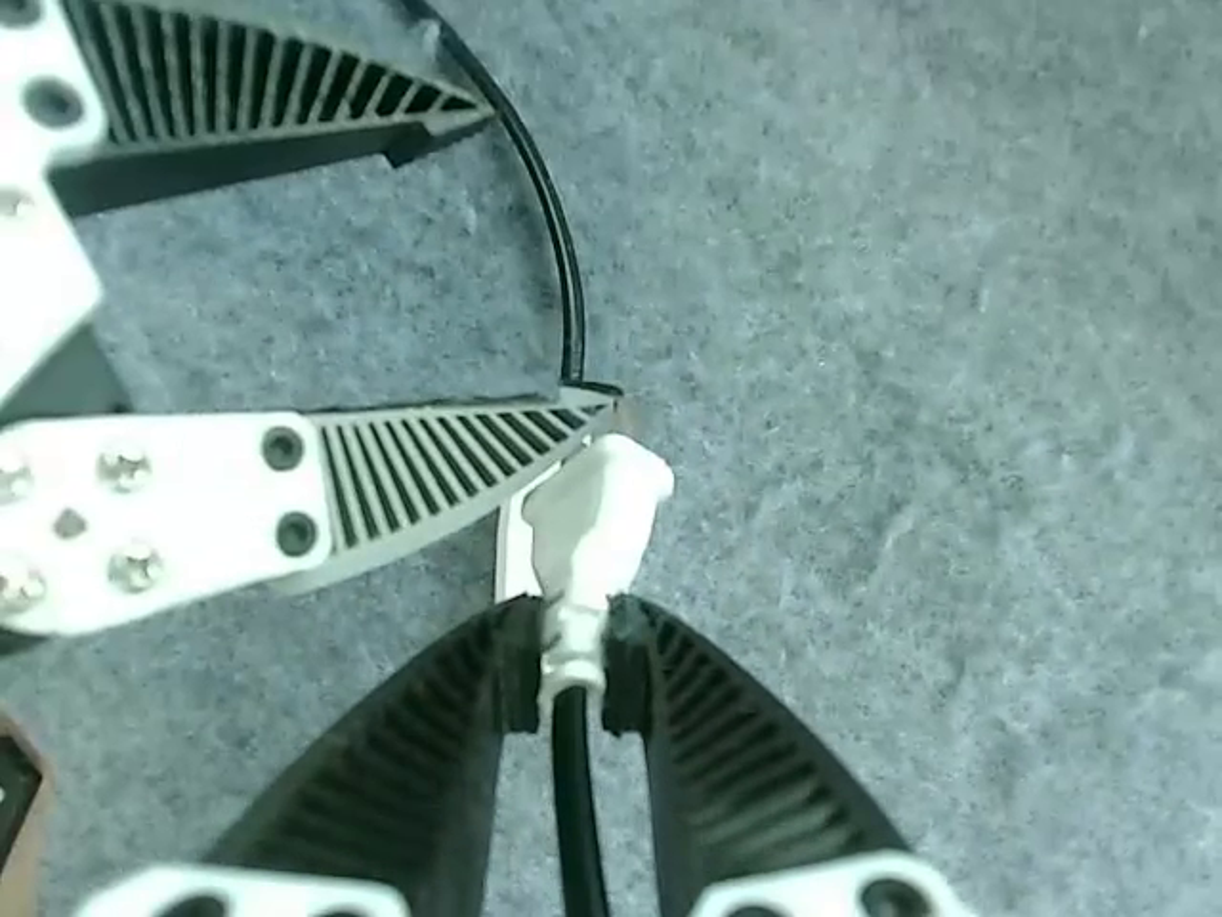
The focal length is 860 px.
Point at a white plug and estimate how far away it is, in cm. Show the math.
Pixel: (621, 482)
Endpoints: (540, 663), (620, 434)
Apparent size = √((620 - 540)² + (663 - 434)²) = 243 px
Physical size ≈ 3.6 cm
Distance from the camera = focal length × physical size / apparent size = 860 × 3.6 / 243 = 12.7 cm
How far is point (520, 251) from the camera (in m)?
0.210
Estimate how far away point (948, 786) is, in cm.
21.1
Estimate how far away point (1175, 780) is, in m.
0.214
